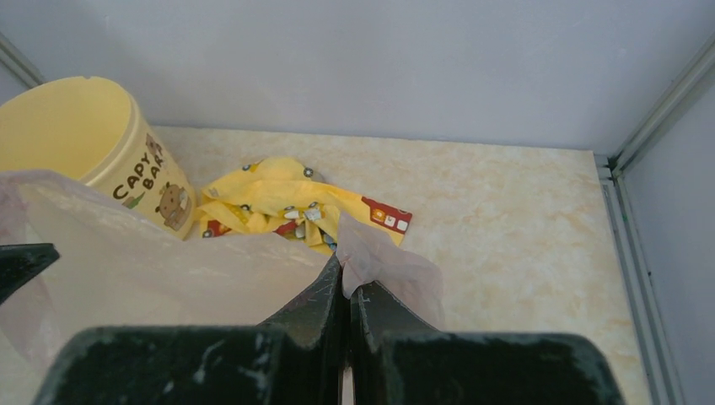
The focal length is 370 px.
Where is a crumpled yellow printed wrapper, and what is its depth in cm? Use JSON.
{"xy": [278, 202], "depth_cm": 64.6}
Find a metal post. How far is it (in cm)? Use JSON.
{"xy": [658, 110], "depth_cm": 59.7}
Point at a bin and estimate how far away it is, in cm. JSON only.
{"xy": [76, 135], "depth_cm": 59.9}
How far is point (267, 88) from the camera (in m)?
0.70
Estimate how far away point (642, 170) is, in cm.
65.4
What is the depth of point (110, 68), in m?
0.72
